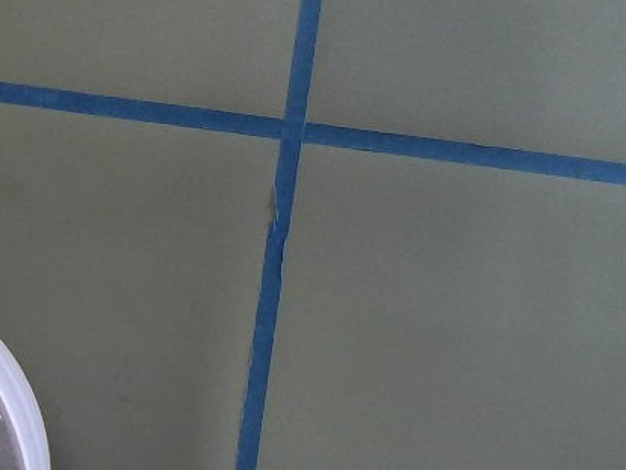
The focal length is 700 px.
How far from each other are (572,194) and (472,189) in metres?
0.048

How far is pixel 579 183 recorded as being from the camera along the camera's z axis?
34.1 centimetres

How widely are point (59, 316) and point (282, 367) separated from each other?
111 mm

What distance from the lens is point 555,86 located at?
0.340 metres

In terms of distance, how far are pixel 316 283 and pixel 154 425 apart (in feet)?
0.341

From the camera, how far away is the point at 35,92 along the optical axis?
1.095 feet

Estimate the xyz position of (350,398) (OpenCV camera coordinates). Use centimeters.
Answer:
(1.8, 7.9, 34.0)

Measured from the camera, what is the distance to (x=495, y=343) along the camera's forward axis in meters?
0.341

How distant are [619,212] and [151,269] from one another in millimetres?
226

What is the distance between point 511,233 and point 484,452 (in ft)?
0.347

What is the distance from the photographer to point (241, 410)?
0.339 meters

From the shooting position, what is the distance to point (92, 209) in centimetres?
33.5

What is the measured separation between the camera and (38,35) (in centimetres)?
33.3

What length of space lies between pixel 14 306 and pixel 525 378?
249 mm

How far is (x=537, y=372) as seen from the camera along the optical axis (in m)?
0.342

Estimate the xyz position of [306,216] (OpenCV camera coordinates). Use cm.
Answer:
(-0.3, -0.9, 33.8)

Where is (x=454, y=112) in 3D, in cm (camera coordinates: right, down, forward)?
(6.8, -5.9, 33.9)

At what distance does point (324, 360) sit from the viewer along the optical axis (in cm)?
33.9
